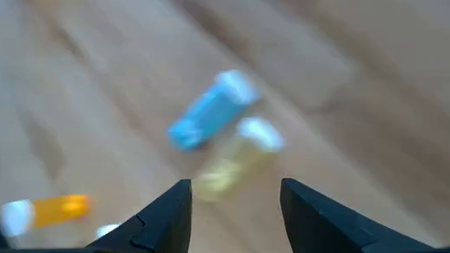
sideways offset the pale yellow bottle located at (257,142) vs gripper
right: 0.017 m

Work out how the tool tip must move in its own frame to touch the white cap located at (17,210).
left: 0.163 m, down: 0.069 m, forward: 0.085 m

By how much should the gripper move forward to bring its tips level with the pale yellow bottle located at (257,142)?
0.073 m

